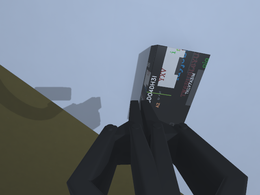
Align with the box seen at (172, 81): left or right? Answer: Right
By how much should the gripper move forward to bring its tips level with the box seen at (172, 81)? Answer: 9.5 cm
